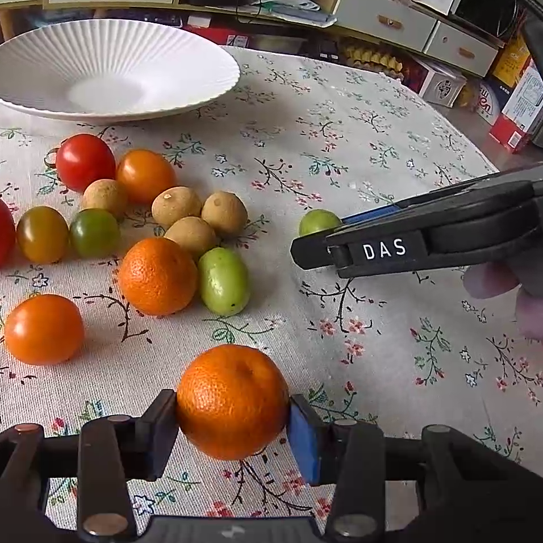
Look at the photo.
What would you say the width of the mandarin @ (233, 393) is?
Approximately 0.038m.

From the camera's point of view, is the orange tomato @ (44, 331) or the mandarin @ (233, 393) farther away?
The orange tomato.

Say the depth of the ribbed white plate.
Approximately 0.323m.

